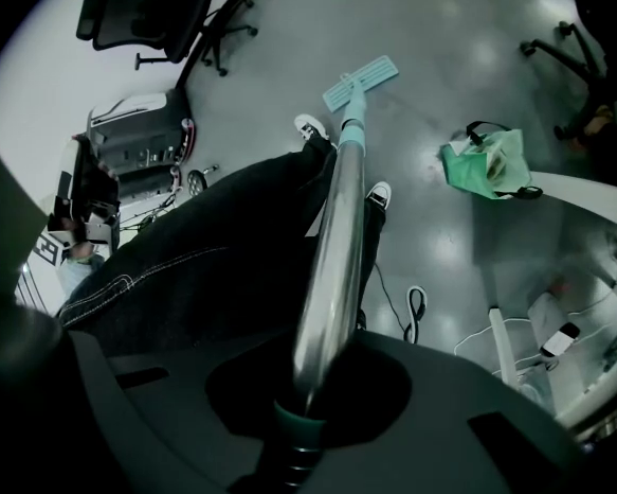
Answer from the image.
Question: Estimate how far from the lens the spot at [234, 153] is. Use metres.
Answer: 1.090 m.

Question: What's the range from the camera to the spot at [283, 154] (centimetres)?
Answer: 87.9 cm.

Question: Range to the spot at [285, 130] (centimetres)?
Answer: 80.4 cm.

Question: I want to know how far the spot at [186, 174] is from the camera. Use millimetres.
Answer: 1678 mm.

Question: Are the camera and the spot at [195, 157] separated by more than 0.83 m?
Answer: Yep.

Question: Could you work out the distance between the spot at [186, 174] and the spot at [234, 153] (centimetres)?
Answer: 116.5 cm.

